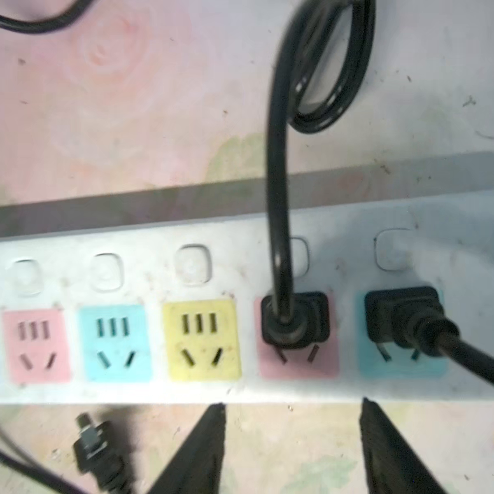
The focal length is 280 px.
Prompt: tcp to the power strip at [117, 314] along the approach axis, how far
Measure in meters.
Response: 0.04 m

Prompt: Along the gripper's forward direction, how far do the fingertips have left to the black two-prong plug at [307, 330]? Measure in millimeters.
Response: 18 mm

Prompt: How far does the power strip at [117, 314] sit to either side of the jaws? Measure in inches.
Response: 3 in left

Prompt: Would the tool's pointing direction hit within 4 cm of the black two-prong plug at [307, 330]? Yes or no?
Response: yes

